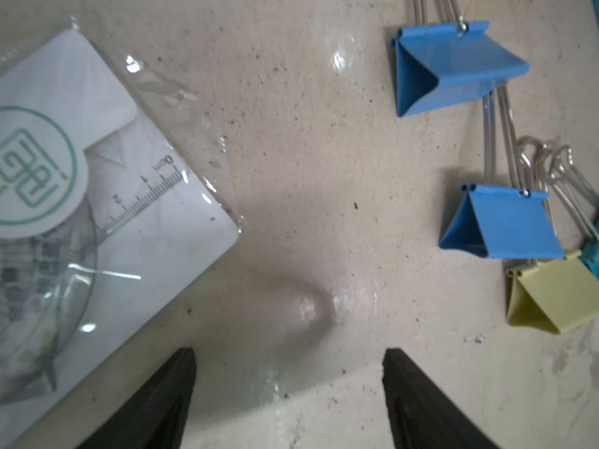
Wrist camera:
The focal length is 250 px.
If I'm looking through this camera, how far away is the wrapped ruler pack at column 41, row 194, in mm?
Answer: 73 mm.
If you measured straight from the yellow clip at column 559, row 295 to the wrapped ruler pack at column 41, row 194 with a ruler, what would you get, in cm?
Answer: 23 cm.
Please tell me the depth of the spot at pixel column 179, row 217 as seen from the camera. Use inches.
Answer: 3 in.
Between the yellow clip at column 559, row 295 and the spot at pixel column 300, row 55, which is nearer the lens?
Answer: The spot at pixel column 300, row 55.
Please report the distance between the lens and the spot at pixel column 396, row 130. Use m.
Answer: 0.11 m.
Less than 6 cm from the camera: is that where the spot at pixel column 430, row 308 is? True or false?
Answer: False.
